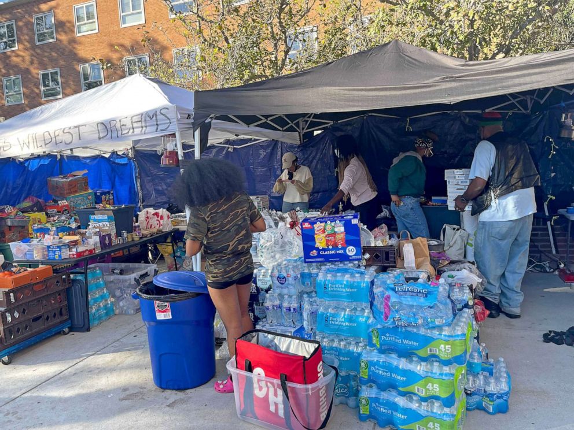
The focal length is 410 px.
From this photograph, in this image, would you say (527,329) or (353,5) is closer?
(527,329)

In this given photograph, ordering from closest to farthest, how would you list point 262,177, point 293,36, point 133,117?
point 133,117 → point 262,177 → point 293,36

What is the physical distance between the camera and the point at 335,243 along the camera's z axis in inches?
146

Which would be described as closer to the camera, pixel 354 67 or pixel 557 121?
pixel 354 67

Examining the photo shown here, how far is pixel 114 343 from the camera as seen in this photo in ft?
14.6

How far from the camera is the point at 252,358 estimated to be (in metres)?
2.69

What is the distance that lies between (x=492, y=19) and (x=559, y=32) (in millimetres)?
2413

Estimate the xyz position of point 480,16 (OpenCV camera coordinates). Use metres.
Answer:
(3.43, -3.52, 7.31)

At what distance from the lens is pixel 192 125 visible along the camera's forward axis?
4.51m

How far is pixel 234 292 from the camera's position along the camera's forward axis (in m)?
3.20

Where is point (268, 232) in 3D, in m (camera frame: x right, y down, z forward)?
(-0.20, 0.18, 4.42)

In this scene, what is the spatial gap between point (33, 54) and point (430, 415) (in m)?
25.8

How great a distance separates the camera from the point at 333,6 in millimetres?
9602

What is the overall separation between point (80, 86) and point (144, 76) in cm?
1763

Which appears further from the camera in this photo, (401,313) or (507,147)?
(507,147)

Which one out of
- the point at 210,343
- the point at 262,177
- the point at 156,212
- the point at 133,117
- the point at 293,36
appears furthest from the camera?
the point at 293,36

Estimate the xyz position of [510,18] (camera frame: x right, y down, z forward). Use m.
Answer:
(4.13, -3.63, 7.62)

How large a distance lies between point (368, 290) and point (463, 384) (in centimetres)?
86

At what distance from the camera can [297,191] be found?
668 cm

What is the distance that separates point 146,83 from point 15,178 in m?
8.31

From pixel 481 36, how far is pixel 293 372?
7.67m

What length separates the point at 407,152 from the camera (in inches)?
229

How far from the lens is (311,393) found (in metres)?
2.51
